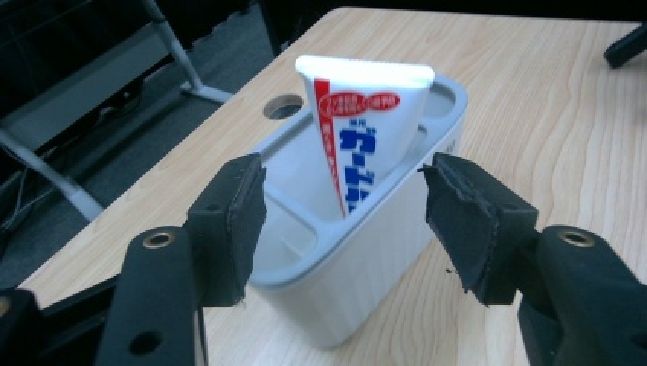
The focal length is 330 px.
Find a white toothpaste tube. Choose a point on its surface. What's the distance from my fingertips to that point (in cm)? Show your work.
Where the fingertips would meet: pixel (353, 189), depth ≈ 11.2 cm
White toothpaste tube: pixel (366, 95), depth ≈ 13.6 cm
Forward = object depth − fingertip depth = 13.6 − 11.2 = 2.4 cm
Right of the fingertips ≈ 0.8 cm
Down from the fingertips ≈ -3.8 cm
Straight-line distance = √(forward² + right² + down²) = √(2.4² + 0.8² + (-3.8)²) = 4.6 cm
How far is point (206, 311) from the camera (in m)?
0.248
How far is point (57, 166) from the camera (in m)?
1.586
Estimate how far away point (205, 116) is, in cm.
161.8
